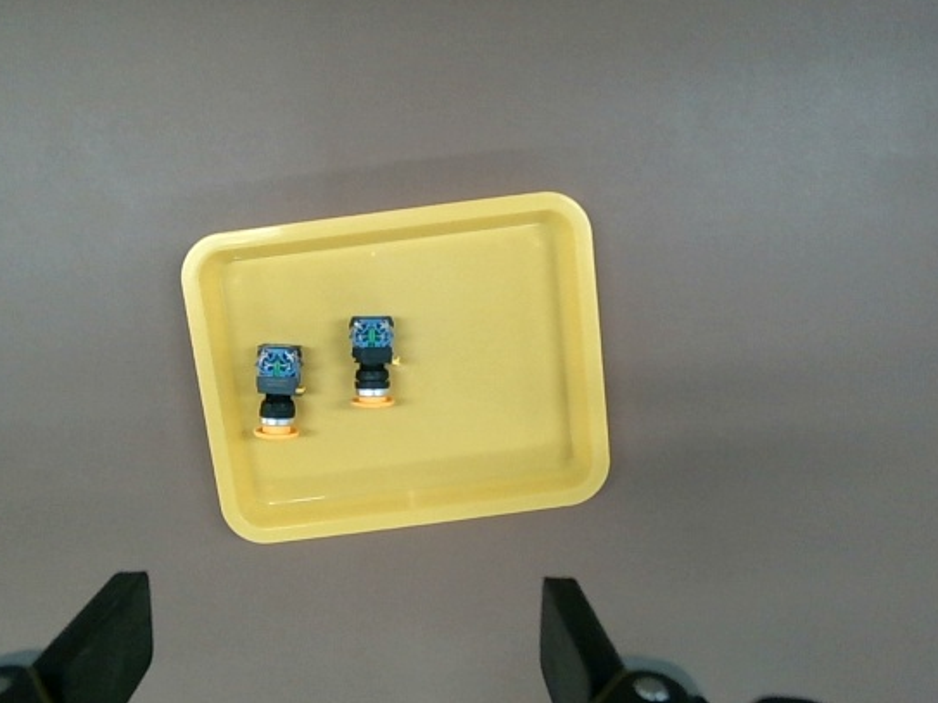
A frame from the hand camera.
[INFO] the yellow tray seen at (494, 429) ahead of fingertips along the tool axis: 42.1 cm
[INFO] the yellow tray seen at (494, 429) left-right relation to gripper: right
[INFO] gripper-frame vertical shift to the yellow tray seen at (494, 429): down: 5.9 cm
